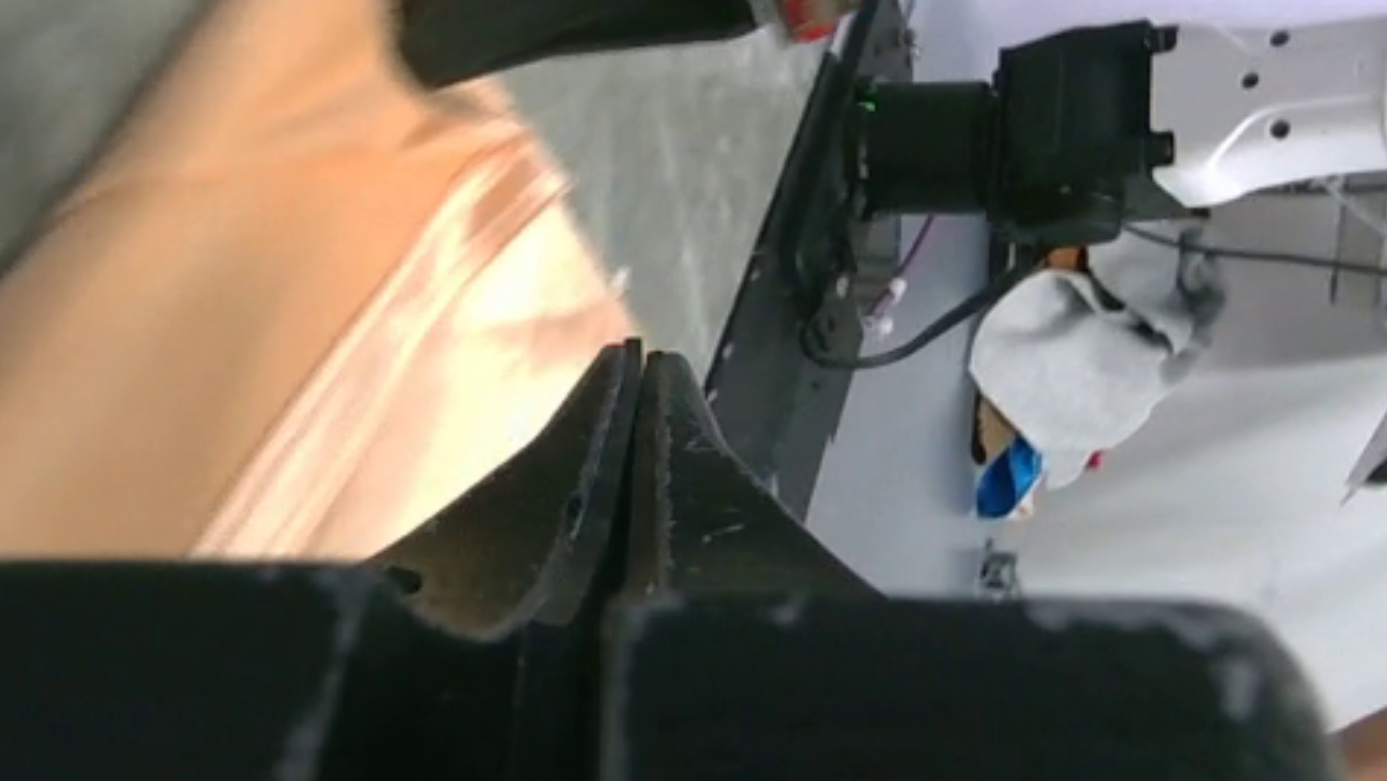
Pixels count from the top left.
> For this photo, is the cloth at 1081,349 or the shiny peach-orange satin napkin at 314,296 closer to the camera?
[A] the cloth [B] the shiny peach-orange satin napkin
B
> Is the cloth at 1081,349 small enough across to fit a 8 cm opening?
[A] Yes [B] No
B
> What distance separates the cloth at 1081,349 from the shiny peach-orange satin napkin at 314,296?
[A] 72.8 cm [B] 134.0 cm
A
